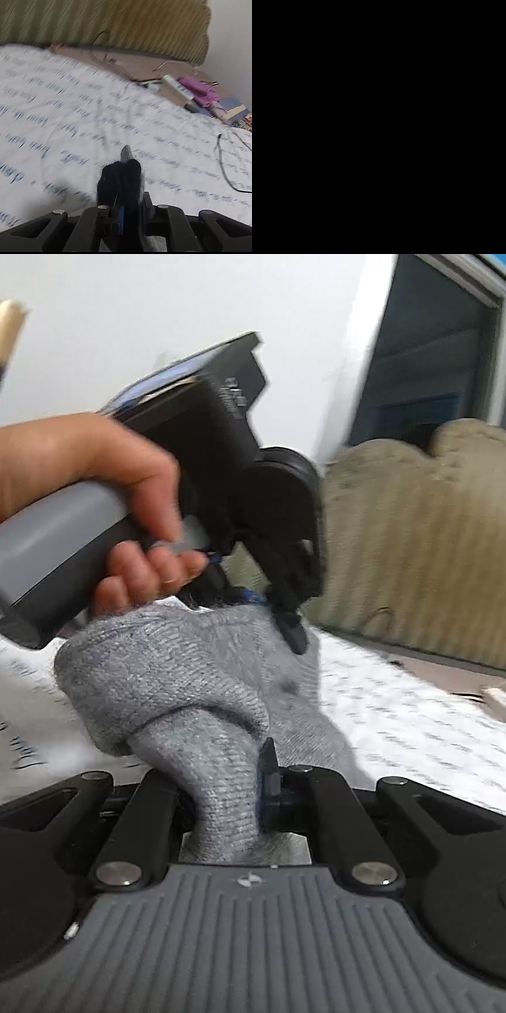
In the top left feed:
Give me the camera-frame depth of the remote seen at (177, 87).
roughly 35.6 in
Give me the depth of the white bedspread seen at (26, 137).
roughly 12.2 in
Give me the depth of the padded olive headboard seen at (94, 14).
roughly 32.7 in
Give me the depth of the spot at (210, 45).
roughly 77.3 in
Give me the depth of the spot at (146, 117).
roughly 20.3 in
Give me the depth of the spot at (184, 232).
roughly 2.7 in
